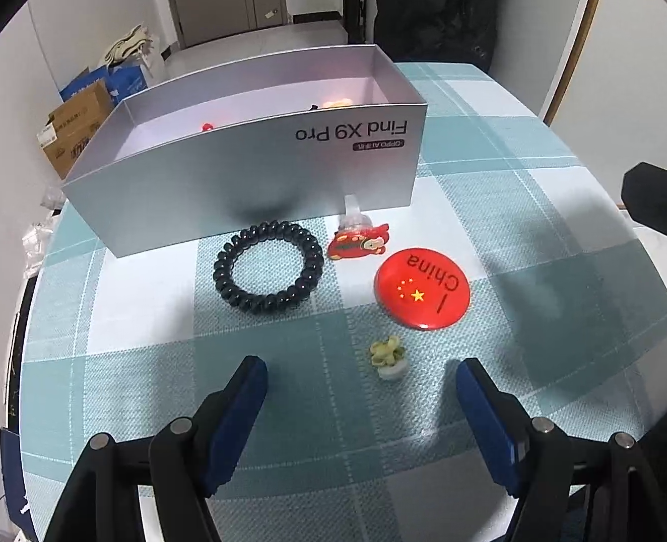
[INFO] distance from camera to the surface at x=163, y=348: 12.8 centimetres.
[INFO] nearest pick (the surface at x=198, y=254, the surface at x=572, y=107): The surface at x=198, y=254.
[INFO] point-to-point distance the surface at x=551, y=374–the surface at x=163, y=348: 18.0 centimetres.
[INFO] camera-to-surface at x=404, y=274 distance: 13.4 centimetres.
[INFO] the surface at x=303, y=406 camera range: 11.3 centimetres.
